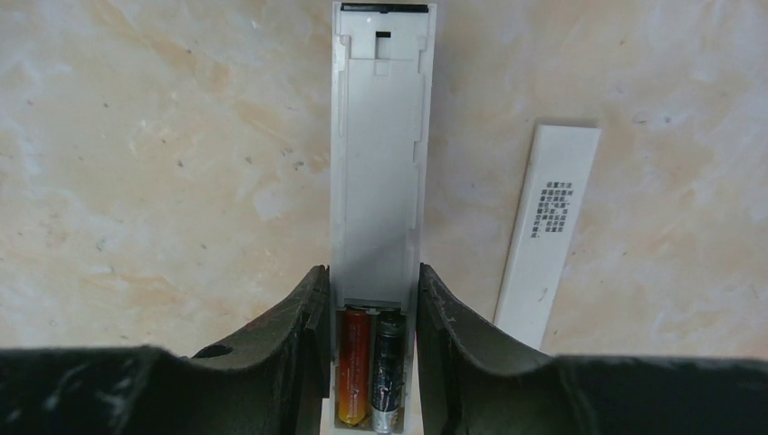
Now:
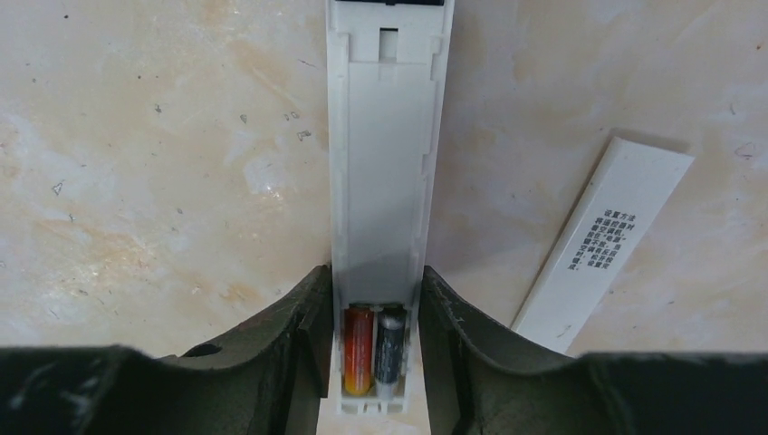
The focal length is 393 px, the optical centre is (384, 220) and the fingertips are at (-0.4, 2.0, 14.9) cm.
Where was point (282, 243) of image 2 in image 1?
[291, 259]
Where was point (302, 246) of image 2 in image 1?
[308, 258]
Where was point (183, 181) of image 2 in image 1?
[204, 220]
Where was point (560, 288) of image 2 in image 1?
[530, 255]
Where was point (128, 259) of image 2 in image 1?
[162, 298]
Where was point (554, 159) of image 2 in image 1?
[497, 150]
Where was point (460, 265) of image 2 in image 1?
[444, 254]
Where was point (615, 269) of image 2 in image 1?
[569, 231]
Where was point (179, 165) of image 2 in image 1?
[200, 207]
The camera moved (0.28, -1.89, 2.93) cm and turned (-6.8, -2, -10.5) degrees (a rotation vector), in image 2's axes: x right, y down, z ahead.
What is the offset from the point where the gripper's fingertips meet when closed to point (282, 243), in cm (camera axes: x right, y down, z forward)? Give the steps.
Match in image 1: (291, 259)
Lens distortion: small
With the camera's turn undone = (291, 259) rotated by (6.8, 2, 10.5) degrees = (304, 196)
Shift in y = 196 − 243 = -47 px
Pixels from centre = 196 − 220 = -24 px
Depth = (focal length × move down − pixels from centre × move ahead) / shift = (393 × (-1.89) − (-24) × 2.93) / (-47) = (-742.77 − (-70.32)) / (-47) = -672.45 / (-47) = 14.3 cm
Right of the camera = (x − centre x) × depth / focal length = (282 − 384) × 14.3 / 393 = -3.7 cm
Down from the camera = (y − centre y) × depth / focal length = (243 − 220) × 14.3 / 393 = 0.8 cm
Offset = (right, down, depth) − fingertips = (-3.7, 0.8, 14.3) − (-0.4, 2.0, 14.9) = (-3.3, -1.2, -0.6) cm
Between the fingers? maybe
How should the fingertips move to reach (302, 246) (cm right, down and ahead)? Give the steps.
Match in image 1: (308, 258)
Lens distortion: small
With the camera's turn undone = (308, 258) rotated by (6.8, 2, 10.5) degrees = (321, 198)
Shift in y = 198 − 246 = -48 px
Pixels from centre = 198 − 220 = -22 px
Depth = (focal length × move down − pixels from centre × move ahead) / shift = (393 × (-1.89) − (-22) × 2.93) / (-48) = (-742.77 − (-64.46)) / (-48) = -678.31 / (-48) = 14.1 cm
Right of the camera = (x − centre x) × depth / focal length = (302 − 384) × 14.1 / 393 = -2.9 cm
Down from the camera = (y − centre y) × depth / focal length = (246 − 220) × 14.1 / 393 = 0.9 cm
Offset = (right, down, depth) − fingertips = (-2.9, 0.9, 14.1) − (-0.4, 2.0, 14.9) = (-2.5, -1.1, -0.8) cm
Between the fingers? maybe
